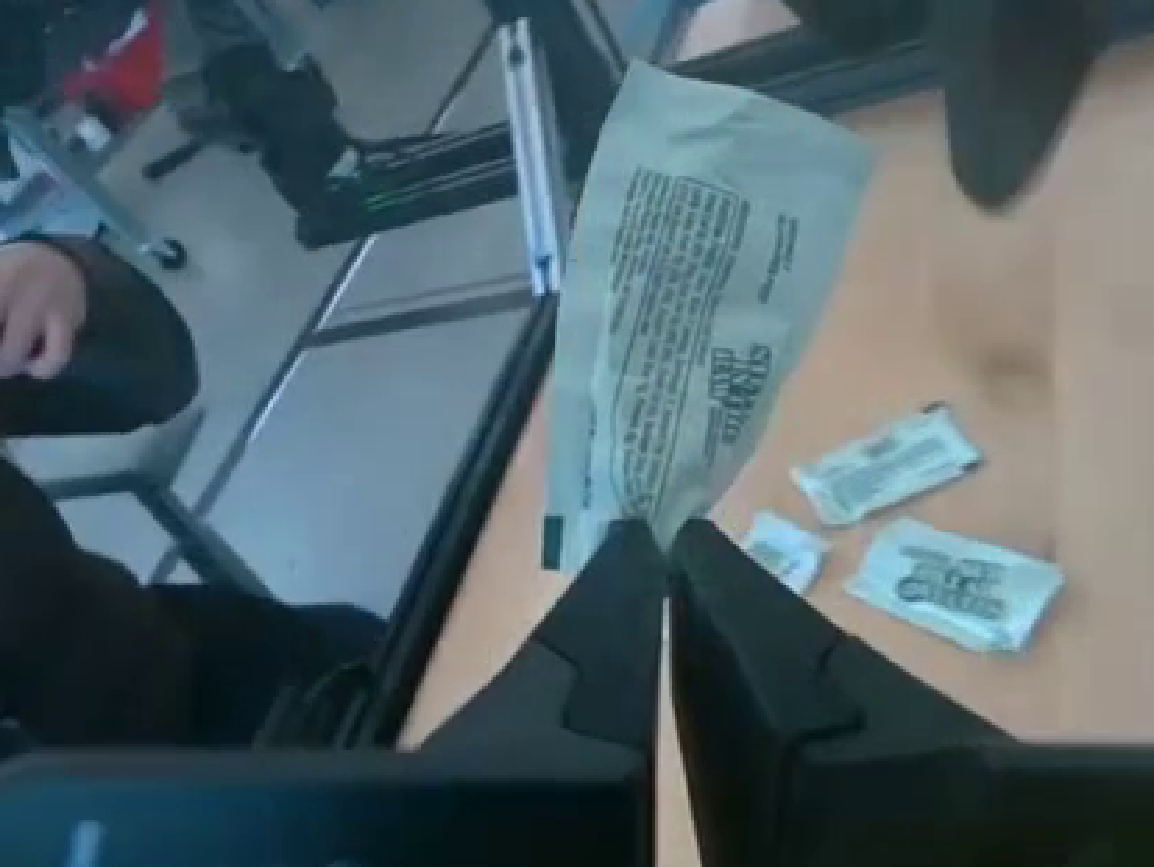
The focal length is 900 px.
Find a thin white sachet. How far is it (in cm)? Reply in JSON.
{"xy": [901, 461], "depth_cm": 33.0}
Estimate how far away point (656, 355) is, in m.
0.107
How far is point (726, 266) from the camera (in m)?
0.108
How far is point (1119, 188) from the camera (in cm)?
36.6
